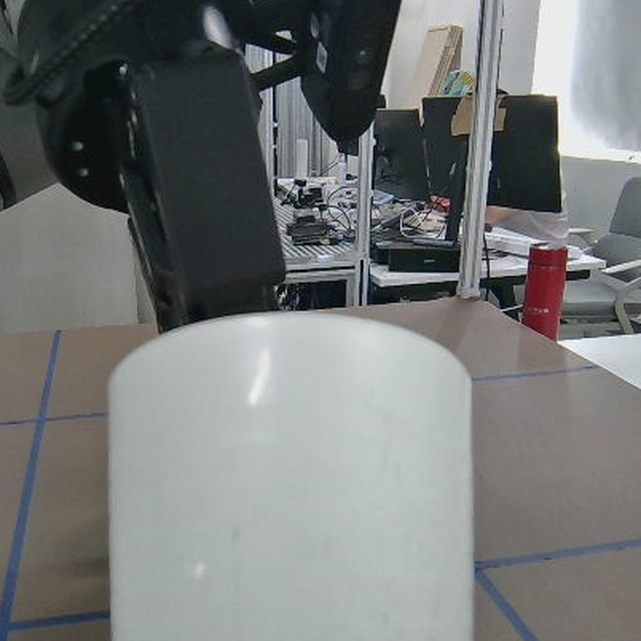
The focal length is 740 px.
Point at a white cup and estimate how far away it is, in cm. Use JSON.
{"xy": [291, 525], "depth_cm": 16.7}
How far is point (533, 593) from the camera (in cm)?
60.4
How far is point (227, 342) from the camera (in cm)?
18.1
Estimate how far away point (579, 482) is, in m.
0.770
